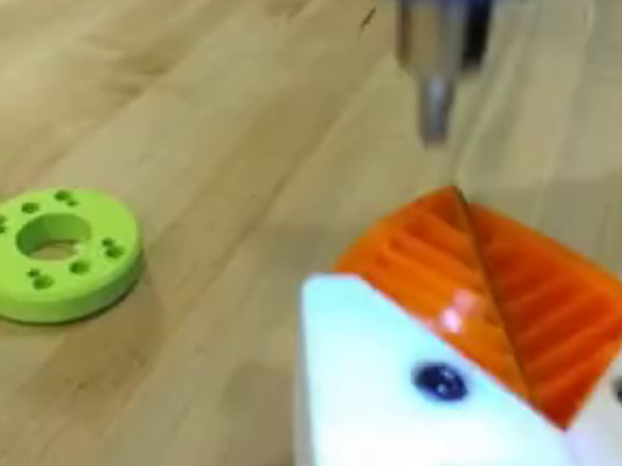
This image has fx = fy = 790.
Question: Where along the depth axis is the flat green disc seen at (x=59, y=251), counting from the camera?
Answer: about 0.41 metres

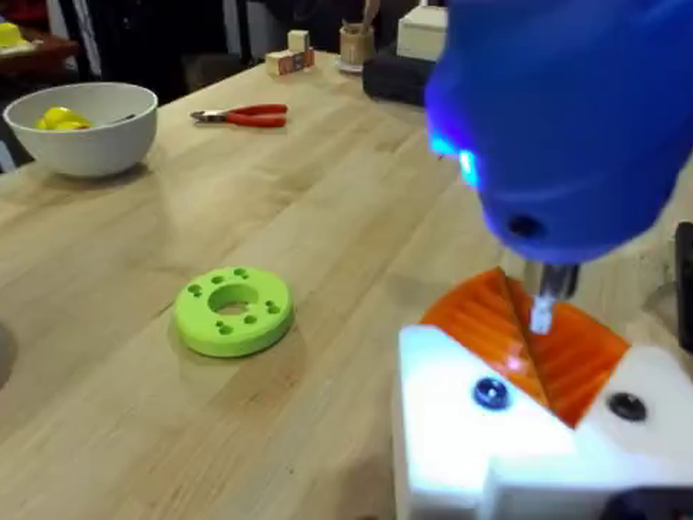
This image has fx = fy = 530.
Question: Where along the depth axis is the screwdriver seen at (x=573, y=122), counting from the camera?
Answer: about 0.08 metres

